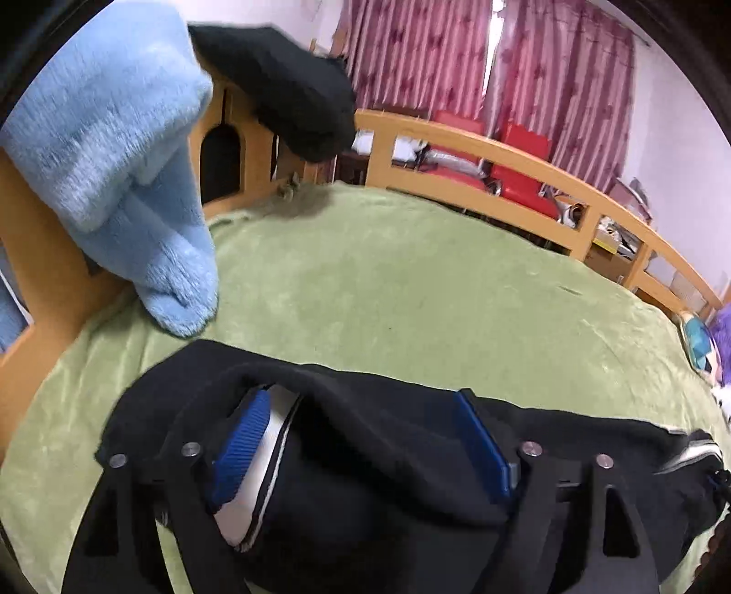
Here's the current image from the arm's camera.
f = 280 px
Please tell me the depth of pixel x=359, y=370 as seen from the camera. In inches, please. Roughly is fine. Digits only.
11
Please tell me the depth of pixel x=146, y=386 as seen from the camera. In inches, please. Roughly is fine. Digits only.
7
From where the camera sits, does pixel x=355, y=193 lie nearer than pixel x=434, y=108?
Yes
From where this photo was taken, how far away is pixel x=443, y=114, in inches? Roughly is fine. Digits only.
57
